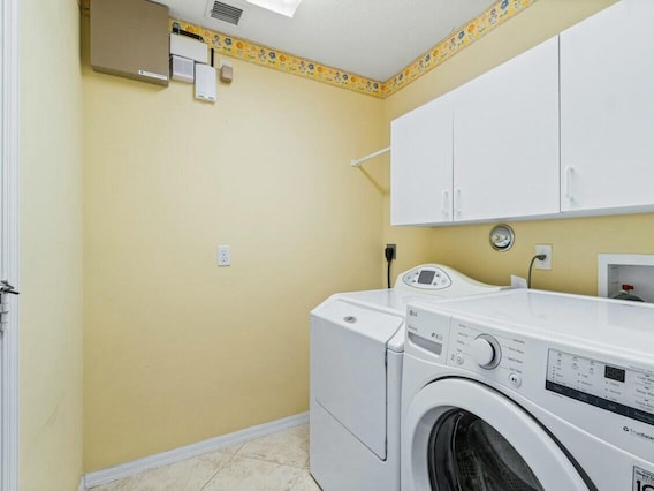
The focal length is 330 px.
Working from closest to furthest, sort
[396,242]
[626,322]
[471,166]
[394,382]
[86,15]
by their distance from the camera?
1. [626,322]
2. [394,382]
3. [471,166]
4. [86,15]
5. [396,242]

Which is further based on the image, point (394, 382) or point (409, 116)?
point (409, 116)

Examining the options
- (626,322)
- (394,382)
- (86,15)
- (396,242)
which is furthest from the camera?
(396,242)

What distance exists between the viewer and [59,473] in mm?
1278

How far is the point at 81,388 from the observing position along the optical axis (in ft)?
5.50

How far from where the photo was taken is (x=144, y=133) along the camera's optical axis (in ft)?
6.01

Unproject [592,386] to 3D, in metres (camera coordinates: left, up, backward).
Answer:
(-0.51, -0.27, -0.59)

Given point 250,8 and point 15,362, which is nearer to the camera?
point 15,362

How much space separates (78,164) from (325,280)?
1.53 metres

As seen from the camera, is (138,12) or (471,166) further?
(138,12)

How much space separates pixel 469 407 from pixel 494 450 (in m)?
0.25

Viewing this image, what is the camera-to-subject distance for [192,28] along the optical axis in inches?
76.1

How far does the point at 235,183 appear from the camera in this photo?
2.06m

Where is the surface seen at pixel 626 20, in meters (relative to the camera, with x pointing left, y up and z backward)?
(-0.90, 0.68, -0.93)

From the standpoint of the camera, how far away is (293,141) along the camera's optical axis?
7.32 ft

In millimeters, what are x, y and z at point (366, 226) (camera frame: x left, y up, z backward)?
(-316, 149, -2523)

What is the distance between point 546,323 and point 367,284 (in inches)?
68.4

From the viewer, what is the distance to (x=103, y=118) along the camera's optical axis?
5.70 feet

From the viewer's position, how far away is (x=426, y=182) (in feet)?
5.52

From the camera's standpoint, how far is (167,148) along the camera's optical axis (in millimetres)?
1885

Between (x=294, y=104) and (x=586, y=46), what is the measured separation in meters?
1.64

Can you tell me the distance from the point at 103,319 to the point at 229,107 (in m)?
1.39

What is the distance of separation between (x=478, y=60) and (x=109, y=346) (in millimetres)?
2542
